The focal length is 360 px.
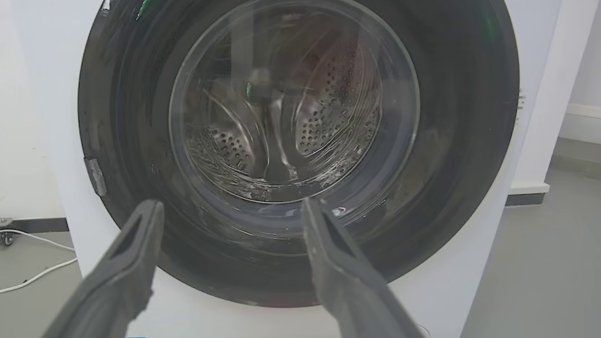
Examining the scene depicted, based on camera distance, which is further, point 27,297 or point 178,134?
point 27,297

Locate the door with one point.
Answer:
(127, 117)

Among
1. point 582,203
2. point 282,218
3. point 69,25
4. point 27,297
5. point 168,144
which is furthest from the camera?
point 582,203

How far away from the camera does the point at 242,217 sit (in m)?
0.50

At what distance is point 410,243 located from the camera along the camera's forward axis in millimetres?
489

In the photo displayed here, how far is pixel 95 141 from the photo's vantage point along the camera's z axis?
0.37m

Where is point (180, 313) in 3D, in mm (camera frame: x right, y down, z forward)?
(-186, 228, 521)

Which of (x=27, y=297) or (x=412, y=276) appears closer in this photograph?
(x=412, y=276)

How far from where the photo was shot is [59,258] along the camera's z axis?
923 millimetres

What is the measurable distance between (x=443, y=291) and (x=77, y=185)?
56.5 centimetres

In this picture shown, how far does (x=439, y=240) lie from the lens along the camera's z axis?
491mm

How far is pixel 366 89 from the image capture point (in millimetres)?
485

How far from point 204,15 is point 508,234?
1.12 metres

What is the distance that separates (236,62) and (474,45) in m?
0.26

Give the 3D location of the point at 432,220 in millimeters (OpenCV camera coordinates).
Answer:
(165, 67, 482)

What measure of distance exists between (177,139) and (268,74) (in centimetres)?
14.2

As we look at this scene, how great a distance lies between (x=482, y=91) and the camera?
1.404ft

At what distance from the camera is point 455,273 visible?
0.58 metres
